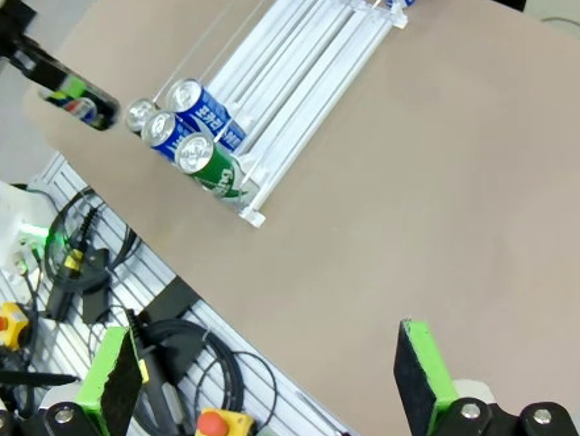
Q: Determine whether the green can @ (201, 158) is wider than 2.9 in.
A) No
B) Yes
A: A) No
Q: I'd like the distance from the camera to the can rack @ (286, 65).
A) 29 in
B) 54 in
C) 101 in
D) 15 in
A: A) 29 in
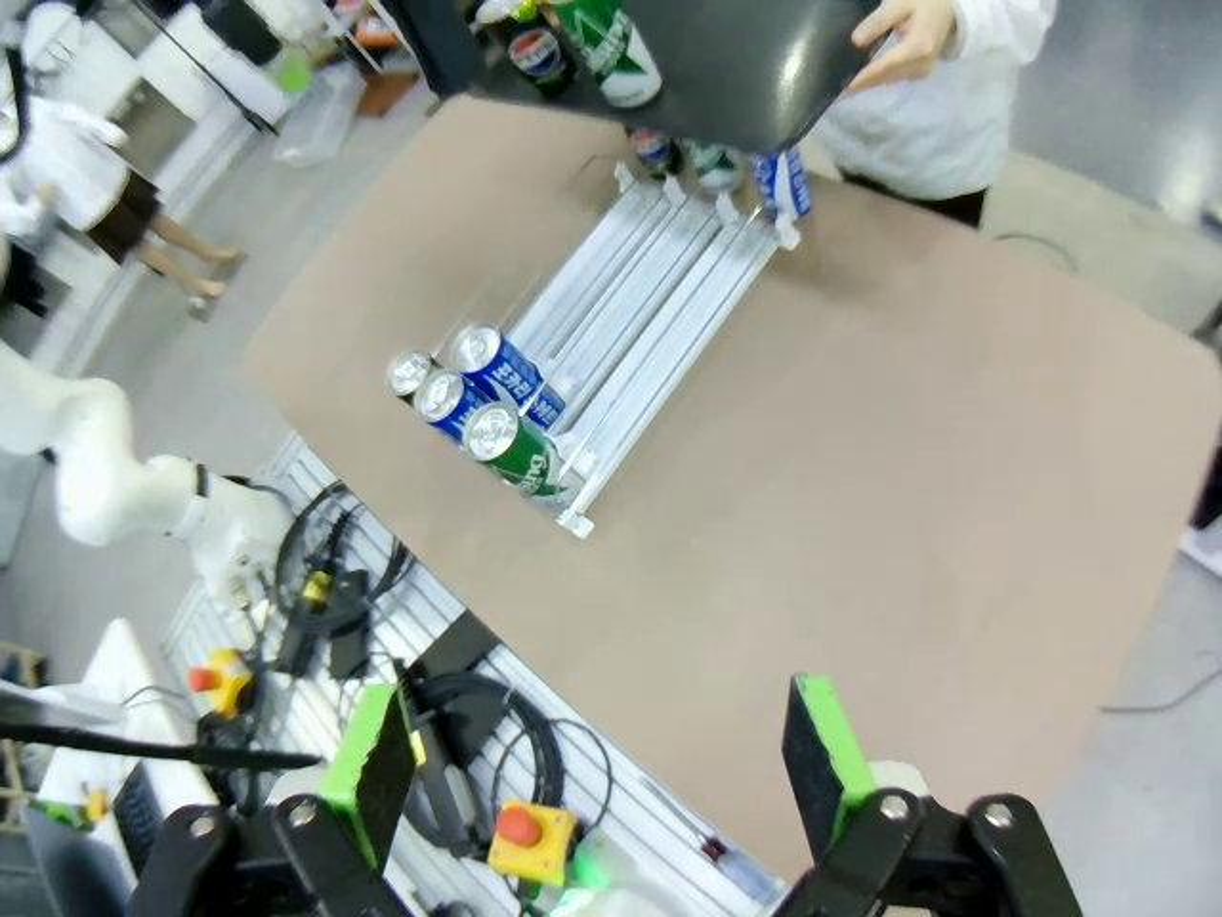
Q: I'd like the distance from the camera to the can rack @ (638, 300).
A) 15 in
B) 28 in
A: B) 28 in
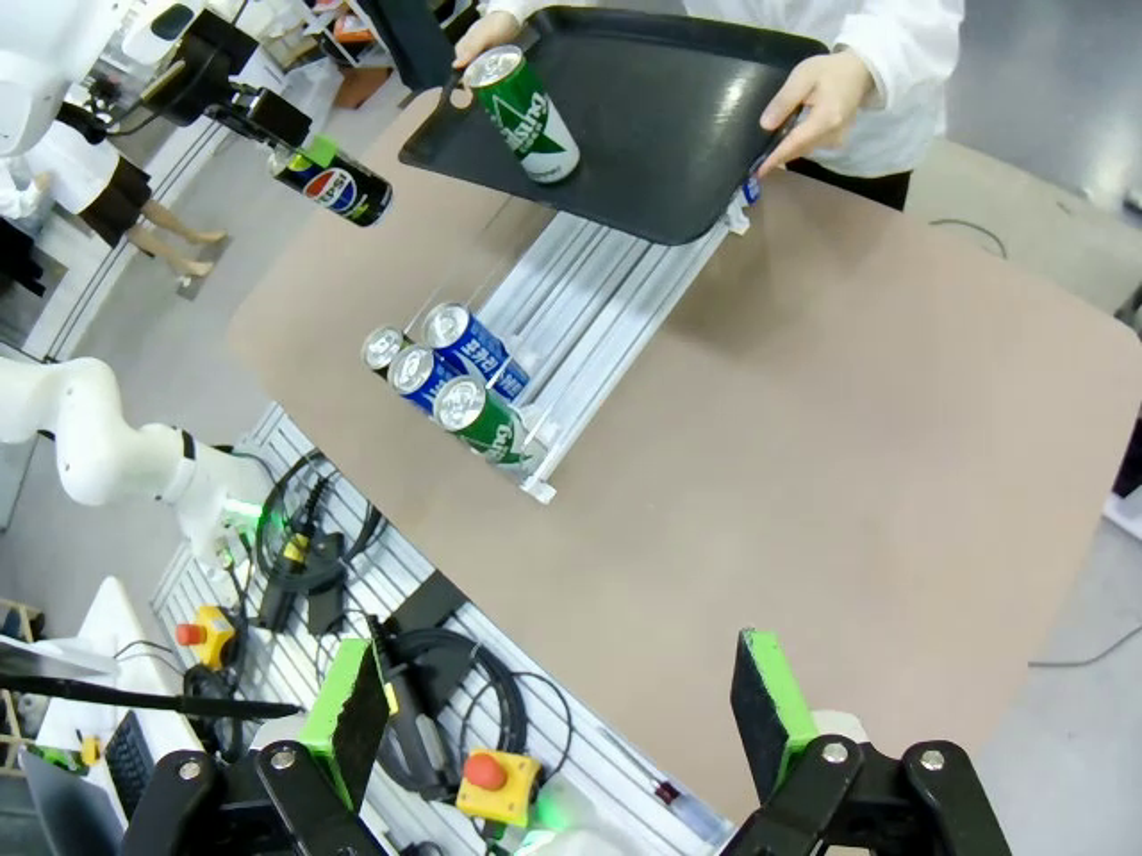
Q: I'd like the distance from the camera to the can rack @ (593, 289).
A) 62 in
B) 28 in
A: B) 28 in
